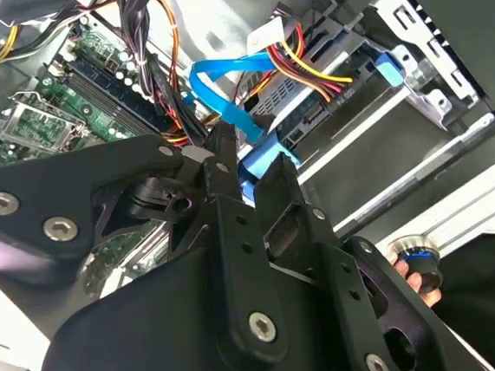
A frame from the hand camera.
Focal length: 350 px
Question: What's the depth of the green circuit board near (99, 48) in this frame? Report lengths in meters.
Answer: Close to 0.312m.

